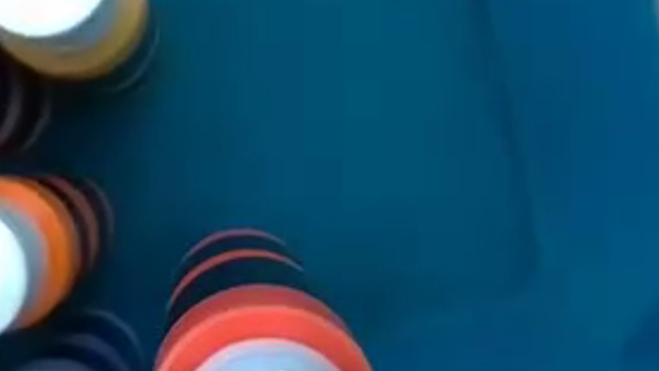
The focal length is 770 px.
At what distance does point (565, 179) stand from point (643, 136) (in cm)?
4.2

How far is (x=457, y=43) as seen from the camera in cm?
25.0

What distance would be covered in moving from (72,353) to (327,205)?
0.095 metres

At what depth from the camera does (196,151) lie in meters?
0.237

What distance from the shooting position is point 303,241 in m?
0.244

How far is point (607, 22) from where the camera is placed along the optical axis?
0.202 meters

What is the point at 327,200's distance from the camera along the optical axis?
0.245 m

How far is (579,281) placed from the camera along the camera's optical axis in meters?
0.236

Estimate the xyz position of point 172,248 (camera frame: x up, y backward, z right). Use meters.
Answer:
(-0.020, -0.237, -0.049)

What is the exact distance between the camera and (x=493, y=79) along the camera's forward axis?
0.827 feet

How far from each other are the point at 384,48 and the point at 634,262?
9.4 cm

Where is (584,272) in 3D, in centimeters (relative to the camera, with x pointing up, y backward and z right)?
(-2.6, -23.5, 7.2)

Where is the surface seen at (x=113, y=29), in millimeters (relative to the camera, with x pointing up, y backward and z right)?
(31, -156, -44)

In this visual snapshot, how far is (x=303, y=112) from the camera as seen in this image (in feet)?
0.797

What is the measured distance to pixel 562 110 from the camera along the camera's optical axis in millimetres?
231

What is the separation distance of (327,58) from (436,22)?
0.034 meters

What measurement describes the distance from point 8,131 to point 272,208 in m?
0.085

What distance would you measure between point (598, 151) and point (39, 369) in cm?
15.2
